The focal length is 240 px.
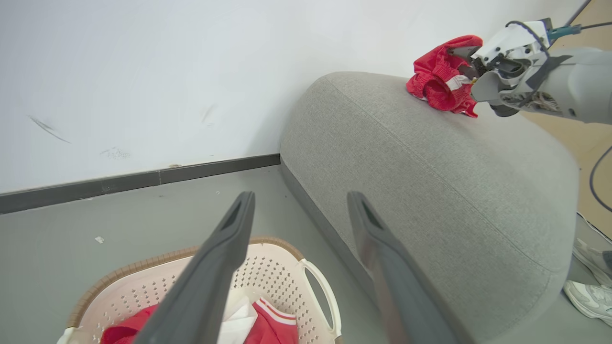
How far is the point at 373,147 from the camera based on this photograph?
38.9 cm

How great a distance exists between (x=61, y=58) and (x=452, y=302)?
2.084 feet

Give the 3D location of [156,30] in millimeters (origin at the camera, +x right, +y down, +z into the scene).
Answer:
(-224, -203, 342)

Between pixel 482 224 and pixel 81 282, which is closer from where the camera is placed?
pixel 482 224

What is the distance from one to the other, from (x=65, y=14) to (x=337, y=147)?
16.88 inches

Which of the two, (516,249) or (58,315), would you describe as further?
(58,315)

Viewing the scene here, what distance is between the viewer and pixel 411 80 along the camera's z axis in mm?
459

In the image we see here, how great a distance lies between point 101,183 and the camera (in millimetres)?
462

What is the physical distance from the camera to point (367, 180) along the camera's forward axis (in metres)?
0.395

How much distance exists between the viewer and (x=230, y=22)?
15.25 inches

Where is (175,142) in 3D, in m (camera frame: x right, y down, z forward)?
(-0.277, -0.050, 0.494)

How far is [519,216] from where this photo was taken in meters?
0.295

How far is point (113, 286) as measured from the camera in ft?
0.865

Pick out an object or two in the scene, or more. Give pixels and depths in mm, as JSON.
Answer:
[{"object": "dark baseboard", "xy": [144, 178], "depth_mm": 510}, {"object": "basket", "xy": [272, 272], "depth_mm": 398}]

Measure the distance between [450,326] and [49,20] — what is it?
0.472 metres

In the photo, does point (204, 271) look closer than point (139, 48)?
Yes

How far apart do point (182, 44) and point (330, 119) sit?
278mm

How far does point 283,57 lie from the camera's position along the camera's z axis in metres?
0.483
